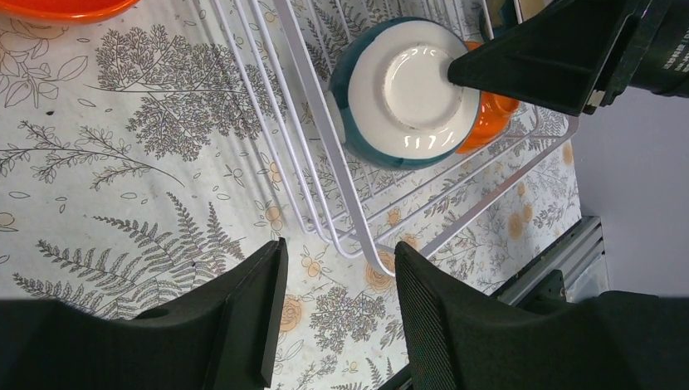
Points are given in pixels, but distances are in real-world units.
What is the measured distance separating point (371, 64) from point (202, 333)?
20.5cm

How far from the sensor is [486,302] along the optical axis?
0.265 feet

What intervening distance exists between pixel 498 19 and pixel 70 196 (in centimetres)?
45.7

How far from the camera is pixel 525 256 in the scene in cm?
51.9

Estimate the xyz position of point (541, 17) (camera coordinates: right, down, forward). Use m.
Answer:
(0.111, -0.101, 0.201)

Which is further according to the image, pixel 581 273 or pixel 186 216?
pixel 581 273

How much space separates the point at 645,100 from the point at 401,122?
1.950 feet

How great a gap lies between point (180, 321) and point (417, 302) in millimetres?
63

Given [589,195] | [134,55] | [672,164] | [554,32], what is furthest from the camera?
[589,195]

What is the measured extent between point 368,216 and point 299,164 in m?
0.088

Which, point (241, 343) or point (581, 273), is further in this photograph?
point (581, 273)

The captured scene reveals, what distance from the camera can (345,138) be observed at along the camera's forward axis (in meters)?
0.253

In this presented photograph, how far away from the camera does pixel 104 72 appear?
0.216 meters

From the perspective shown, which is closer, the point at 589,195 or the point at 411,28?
the point at 411,28

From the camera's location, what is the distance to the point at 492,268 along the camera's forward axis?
46.8cm

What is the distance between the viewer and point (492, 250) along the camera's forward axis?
0.469 m

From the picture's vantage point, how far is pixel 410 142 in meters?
0.238

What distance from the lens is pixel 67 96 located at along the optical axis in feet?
0.674

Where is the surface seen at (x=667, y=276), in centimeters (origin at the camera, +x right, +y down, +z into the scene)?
(59.1, 15.0, 64.6)

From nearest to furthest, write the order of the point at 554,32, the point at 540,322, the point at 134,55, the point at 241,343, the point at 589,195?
1. the point at 540,322
2. the point at 241,343
3. the point at 554,32
4. the point at 134,55
5. the point at 589,195

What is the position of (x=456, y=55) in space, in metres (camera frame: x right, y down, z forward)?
(0.073, -0.091, 0.233)

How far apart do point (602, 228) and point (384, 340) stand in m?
0.595

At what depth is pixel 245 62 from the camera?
0.272 m
